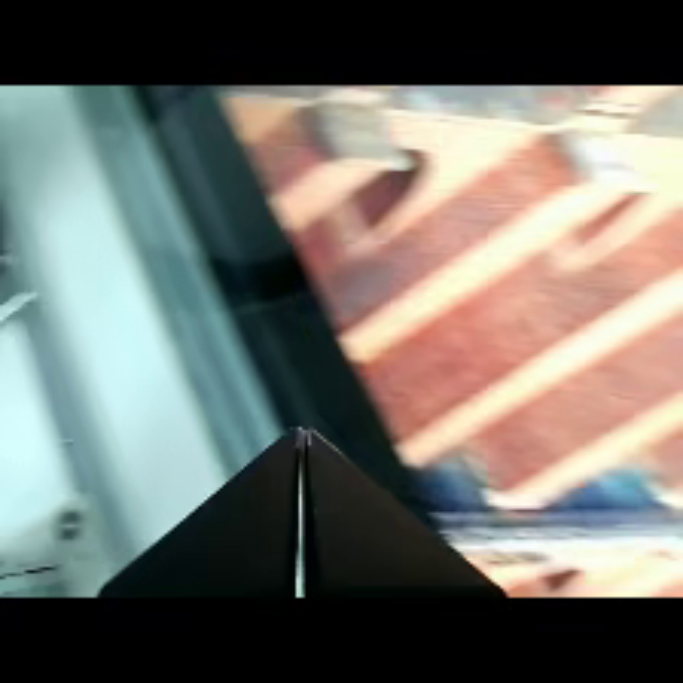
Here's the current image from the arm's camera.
- est. distance the surface at x=65, y=123 to the surface at x=150, y=458: 30.2 cm
- the surface at x=65, y=123 depth: 56.6 cm
- camera-to-surface at x=28, y=443 distance: 47.5 cm
- depth at the surface at x=196, y=367: 43.3 cm
- distance between the surface at x=28, y=443 and the surface at x=74, y=358: 6.5 cm
